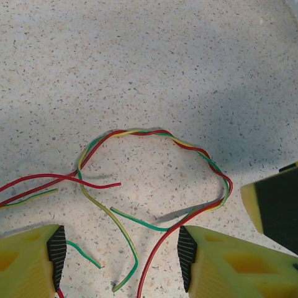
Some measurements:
lateral correction for the arched braid at <168, 134> (meters)	0.05 right
TCP to the arched braid at <168, 134> along tool axis (meters)	0.17
